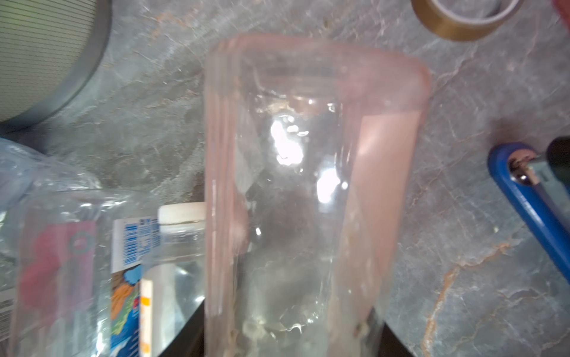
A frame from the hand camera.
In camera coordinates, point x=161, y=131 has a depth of 0.187 m.
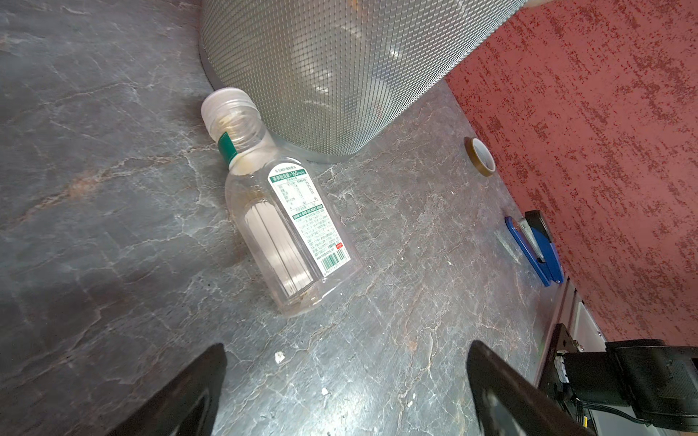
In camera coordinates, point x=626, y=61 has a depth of 0.476 m.
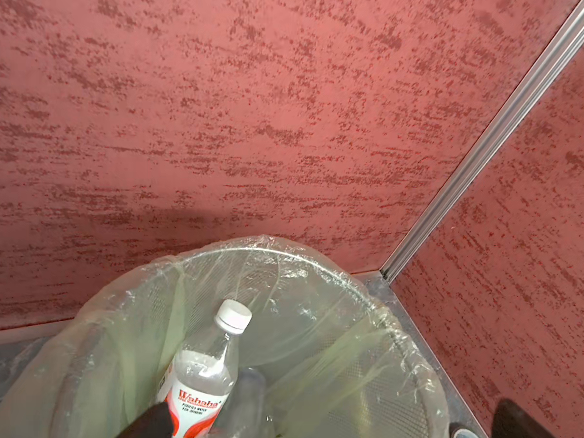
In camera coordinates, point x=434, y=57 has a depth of 0.437 m.
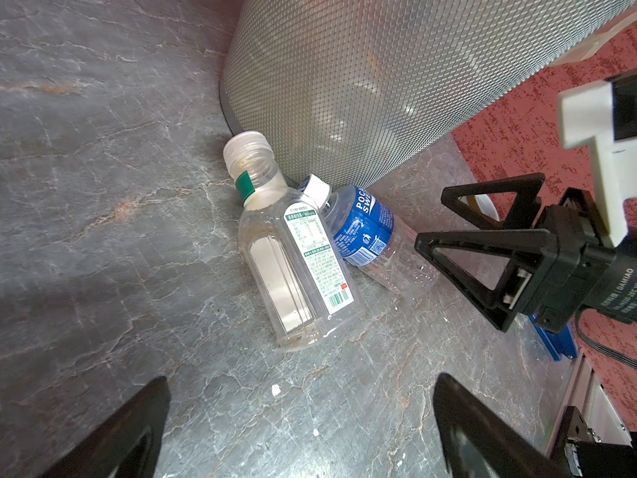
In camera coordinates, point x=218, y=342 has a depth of 0.185 m.
